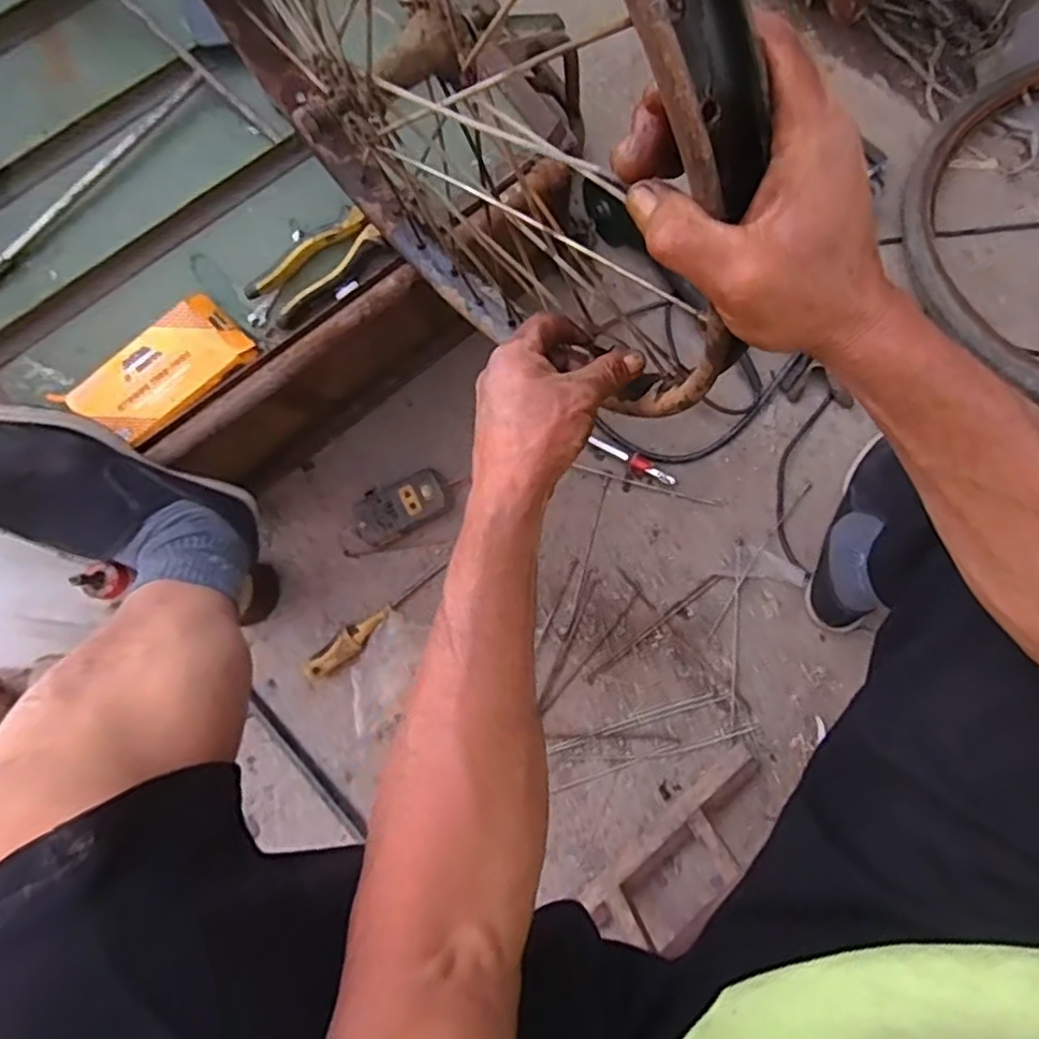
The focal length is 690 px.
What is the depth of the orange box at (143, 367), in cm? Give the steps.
Opposite edges: (86, 418), (229, 315)
Real size: about 16.0 cm
Size in pixels = sqrt((229 - 86)^2 + (418 - 315)^2) = 176 px
Depth = focal length * real size / size in pixels = 690 * 16.0 / 176 = 62.7 cm
